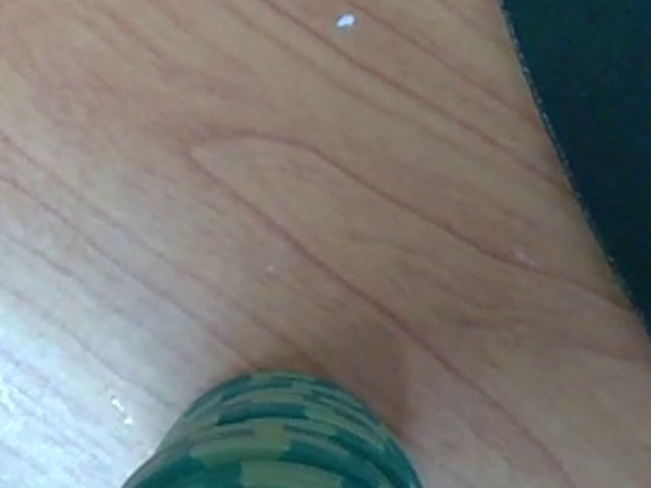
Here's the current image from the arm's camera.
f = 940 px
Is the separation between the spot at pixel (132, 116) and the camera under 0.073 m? nope
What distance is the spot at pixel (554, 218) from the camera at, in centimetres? 14.5
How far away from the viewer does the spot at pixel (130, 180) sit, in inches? 5.7
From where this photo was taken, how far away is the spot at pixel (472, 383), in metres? 0.147
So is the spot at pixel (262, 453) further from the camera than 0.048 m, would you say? yep
